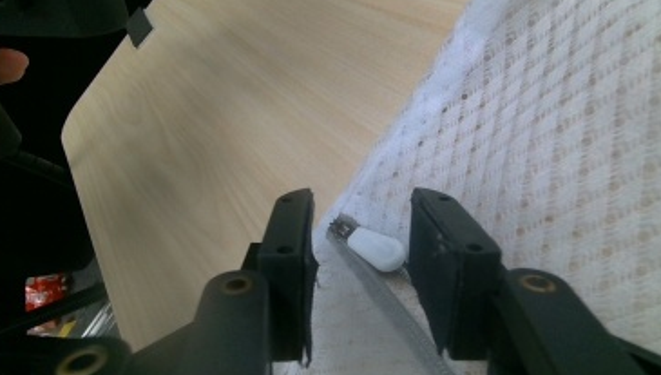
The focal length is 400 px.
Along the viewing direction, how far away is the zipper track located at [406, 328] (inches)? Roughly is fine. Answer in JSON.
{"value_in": 5}
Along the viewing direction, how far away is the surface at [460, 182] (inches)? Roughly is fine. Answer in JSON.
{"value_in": 5}
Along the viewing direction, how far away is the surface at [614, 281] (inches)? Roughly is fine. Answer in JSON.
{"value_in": 4}
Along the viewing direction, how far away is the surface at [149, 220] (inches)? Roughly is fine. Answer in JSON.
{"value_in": 9}
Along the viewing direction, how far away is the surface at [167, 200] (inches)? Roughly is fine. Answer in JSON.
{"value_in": 9}
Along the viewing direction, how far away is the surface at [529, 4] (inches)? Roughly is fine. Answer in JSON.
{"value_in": 5}
